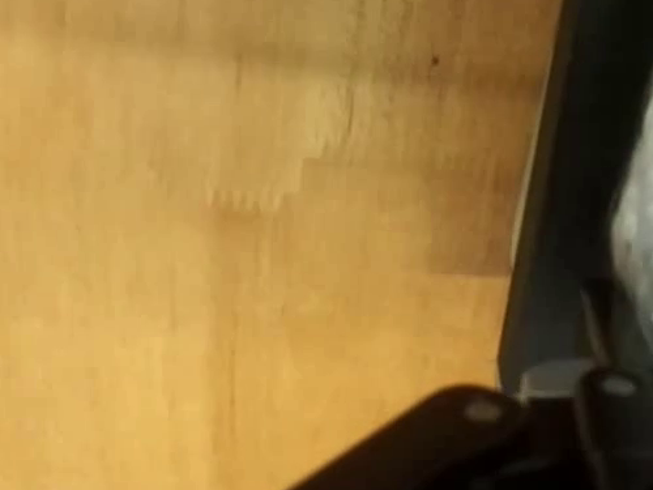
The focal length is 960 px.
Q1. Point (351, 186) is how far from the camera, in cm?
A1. 23.8cm

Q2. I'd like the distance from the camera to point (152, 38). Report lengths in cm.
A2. 21.9cm

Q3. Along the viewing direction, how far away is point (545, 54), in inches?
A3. 8.5in

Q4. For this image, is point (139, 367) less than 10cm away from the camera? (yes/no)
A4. No

